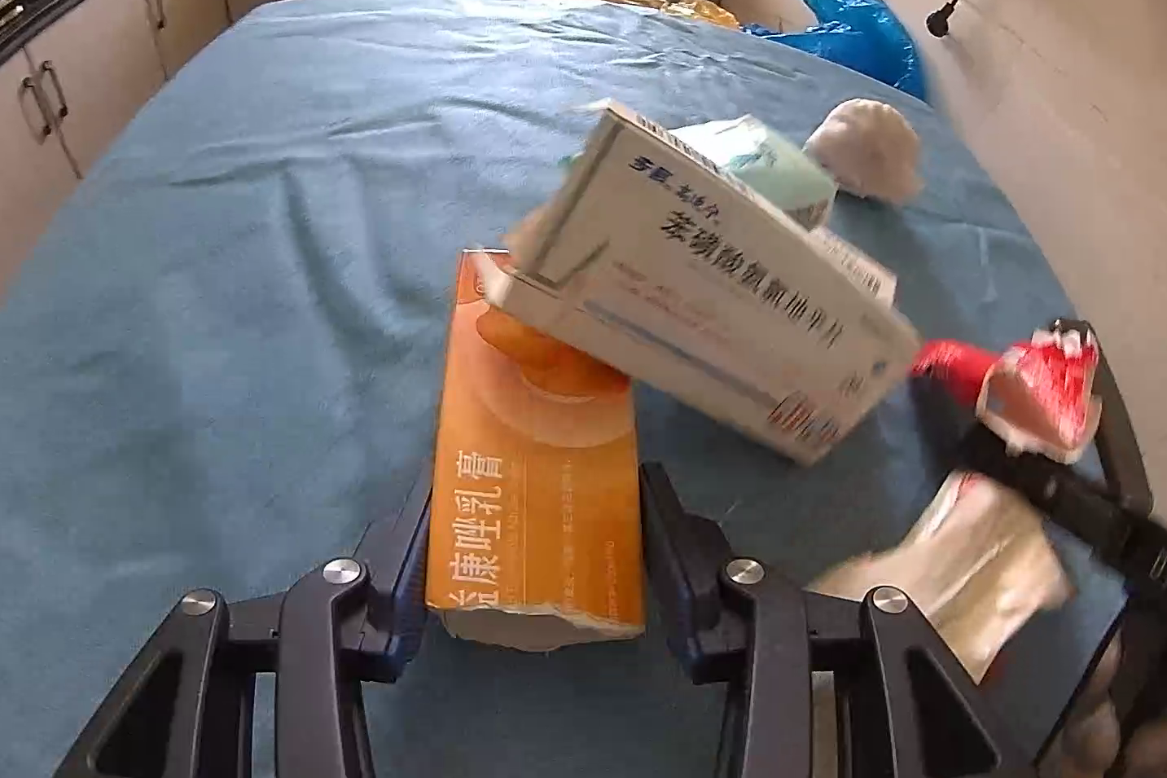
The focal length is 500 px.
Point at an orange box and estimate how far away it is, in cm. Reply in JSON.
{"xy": [536, 481], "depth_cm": 9.8}
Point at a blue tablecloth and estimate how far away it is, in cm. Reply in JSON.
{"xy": [222, 293], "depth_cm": 15.1}
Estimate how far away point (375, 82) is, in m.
0.240
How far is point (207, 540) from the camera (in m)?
0.106
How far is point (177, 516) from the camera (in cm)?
10.8
